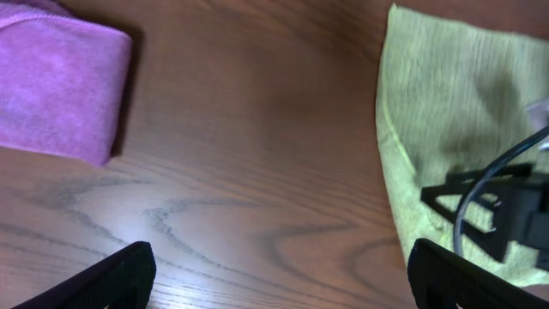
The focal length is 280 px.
How far does the spot at pixel (x=327, y=118) lie from the point of view of this shot? A rough figure will do. Write numbers in words.
Thirty centimetres.
Are the camera and the spot at pixel (x=143, y=131) separated by more than 50 centimetres? Return a boolean.
False
Give me the depth of the spot at pixel (x=135, y=239). A rough figure will do. Write numbers in words.
Twenty-seven centimetres.
Report the depth value at the spot at pixel (x=224, y=230). A rough figure will do. Write numbers in words.
Twenty-nine centimetres.
Give the depth of the spot at pixel (x=232, y=37) relative to the camera. A rough figure will do. Write numbers in words.
Twenty-eight centimetres.
Estimate how far from the lens the spot at pixel (x=275, y=245) is. A rough figure will do. Write numbers in words.
Twenty-nine centimetres.
